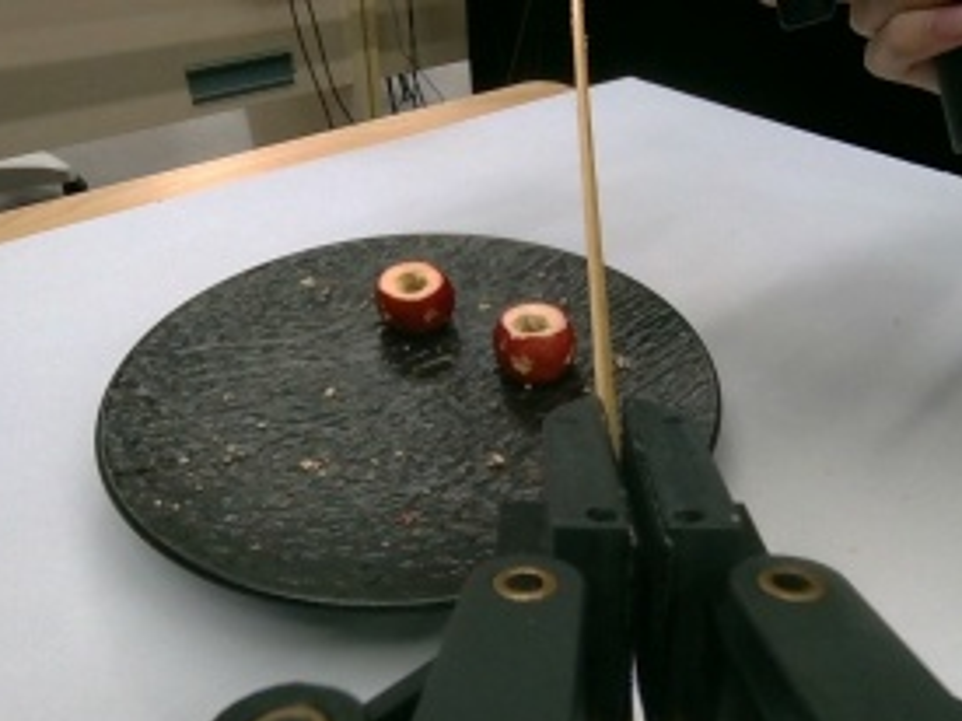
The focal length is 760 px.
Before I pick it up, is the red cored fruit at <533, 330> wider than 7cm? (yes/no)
No.
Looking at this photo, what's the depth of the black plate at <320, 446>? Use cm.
Around 25.1cm.
